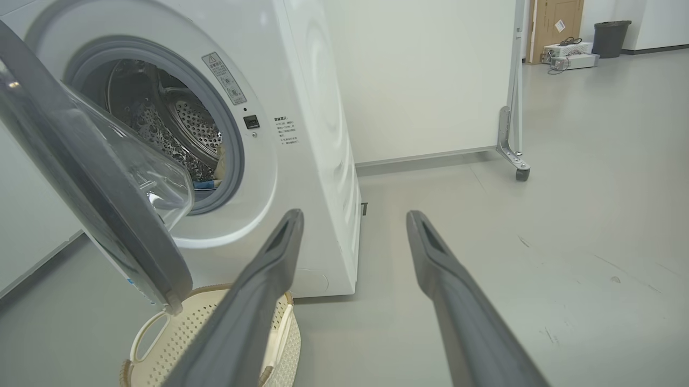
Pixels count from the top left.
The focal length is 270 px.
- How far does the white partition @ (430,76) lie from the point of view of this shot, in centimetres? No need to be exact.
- ~87 centimetres
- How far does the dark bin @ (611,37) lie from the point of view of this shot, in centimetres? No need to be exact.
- ~204 centimetres
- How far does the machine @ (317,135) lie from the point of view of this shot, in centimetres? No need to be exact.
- ~44 centimetres
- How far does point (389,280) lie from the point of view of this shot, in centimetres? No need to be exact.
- ~65 centimetres
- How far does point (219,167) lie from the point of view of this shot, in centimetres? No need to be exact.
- ~65 centimetres
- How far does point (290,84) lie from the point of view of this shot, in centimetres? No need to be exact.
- ~36 centimetres
